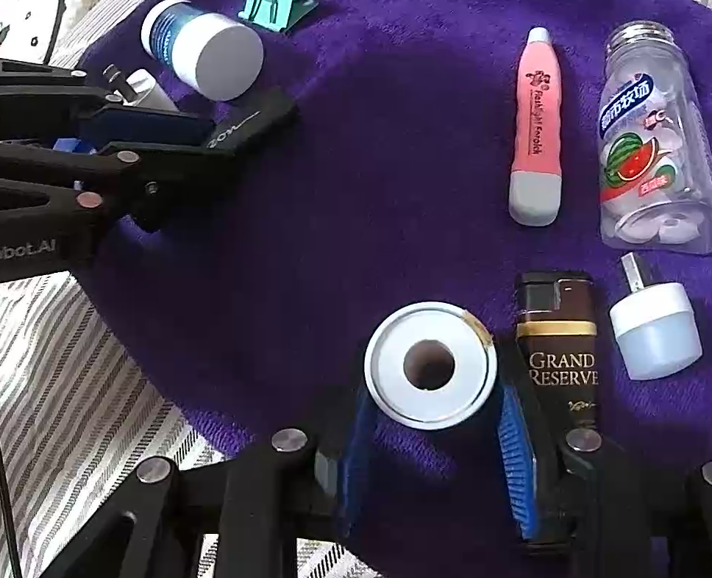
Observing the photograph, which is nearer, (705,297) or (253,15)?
(705,297)

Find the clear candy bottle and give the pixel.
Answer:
[659,152]

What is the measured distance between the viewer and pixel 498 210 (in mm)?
140

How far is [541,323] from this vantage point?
115 mm

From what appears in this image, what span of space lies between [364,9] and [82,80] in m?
0.137

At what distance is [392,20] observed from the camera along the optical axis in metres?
0.184

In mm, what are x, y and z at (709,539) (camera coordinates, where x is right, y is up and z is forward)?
(51, -41, 45)

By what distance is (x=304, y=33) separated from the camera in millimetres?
196

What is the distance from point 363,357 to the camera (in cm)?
11.3

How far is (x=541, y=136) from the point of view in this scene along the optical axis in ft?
0.430

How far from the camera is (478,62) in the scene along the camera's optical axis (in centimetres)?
16.2

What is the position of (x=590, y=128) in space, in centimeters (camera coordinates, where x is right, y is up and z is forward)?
(8.3, 5.7, 13.9)

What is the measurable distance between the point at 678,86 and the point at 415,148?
0.093m

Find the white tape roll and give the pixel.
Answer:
(431, 365)

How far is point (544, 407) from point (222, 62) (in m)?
0.178

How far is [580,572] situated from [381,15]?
22.0cm

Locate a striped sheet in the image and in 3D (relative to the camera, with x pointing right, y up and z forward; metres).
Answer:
(82, 402), at (-0.122, -0.052, 0.169)

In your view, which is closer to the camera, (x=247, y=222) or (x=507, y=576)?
(x=507, y=576)

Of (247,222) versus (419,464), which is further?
(247,222)

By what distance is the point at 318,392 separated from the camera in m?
0.138
